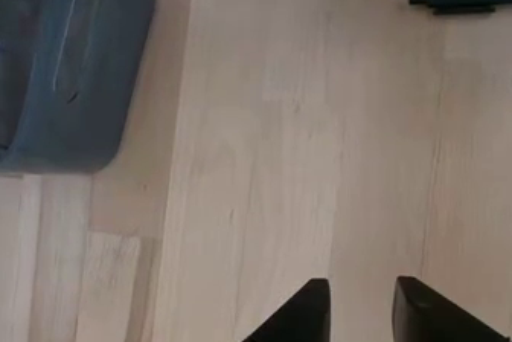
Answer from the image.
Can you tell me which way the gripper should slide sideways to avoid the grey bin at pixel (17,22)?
right
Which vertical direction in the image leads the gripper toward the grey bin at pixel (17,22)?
up
